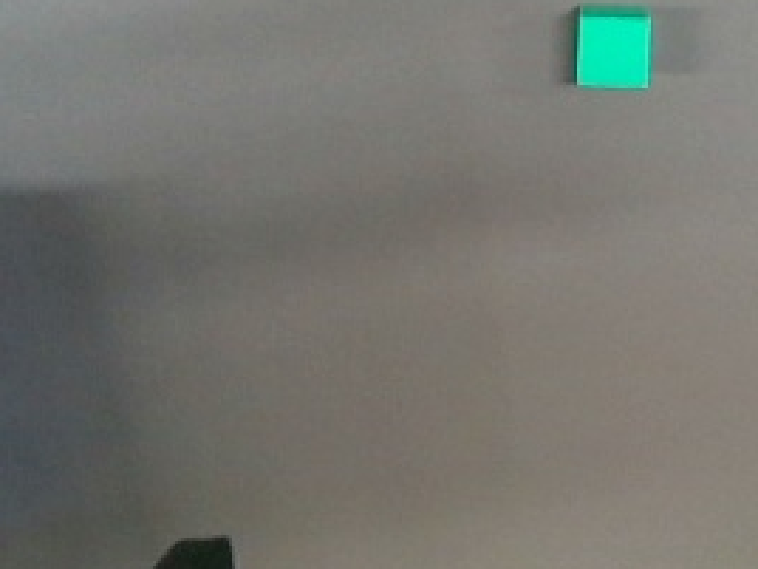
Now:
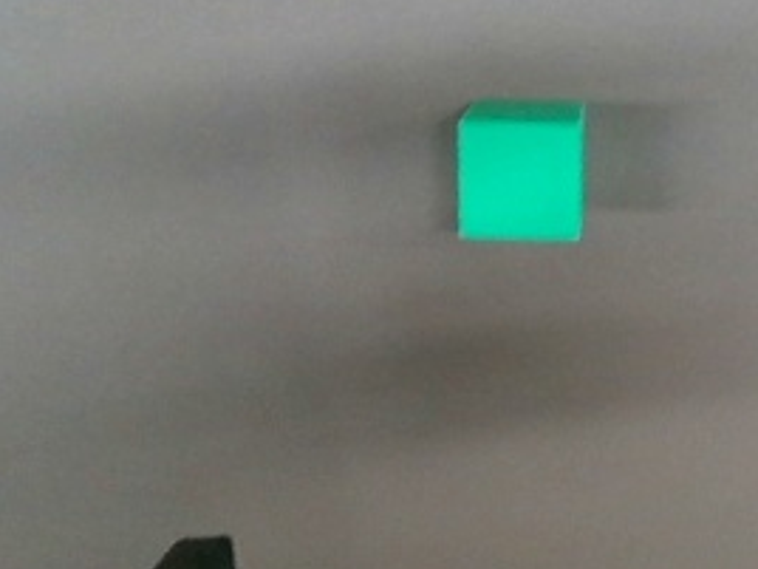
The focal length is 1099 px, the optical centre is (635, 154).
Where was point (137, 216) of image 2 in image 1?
[382, 74]
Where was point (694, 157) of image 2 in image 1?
[724, 42]
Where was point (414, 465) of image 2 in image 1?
[546, 231]
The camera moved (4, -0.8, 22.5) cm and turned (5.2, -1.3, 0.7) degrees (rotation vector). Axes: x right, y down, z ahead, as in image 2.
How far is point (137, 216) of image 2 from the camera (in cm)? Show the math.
Match in image 1: (382, 74)
Lens distortion: small
Without the rotation = (382, 74) rotated by (-5.2, 1.3, -0.7) degrees = (408, 177)
Shift in x = 408 - 137 = 271 px
Pixels from centre = 408 - 635 = -227 px
Depth = (focal length × move right - pixels from centre × move ahead) / shift = (1099 × 4 - (-227) × 22.5) / 271 = (4396 - (-5107.5)) / 271 = 9503.5 / 271 = 35.1 cm
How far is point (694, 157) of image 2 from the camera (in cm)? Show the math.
Match in image 1: (724, 42)
Lens distortion: small
Without the rotation = (724, 42) rotated by (-5.2, 1.3, -0.7) degrees = (748, 141)
Shift in x = 748 - 694 = 54 px
Pixels from centre = 748 - 635 = 113 px
Depth = (focal length × move right - pixels from centre × move ahead) / shift = (1099 × 4 - 113 × 22.5) / 54 = (4396 - 2542.5) / 54 = 1853.5 / 54 = 34.3 cm
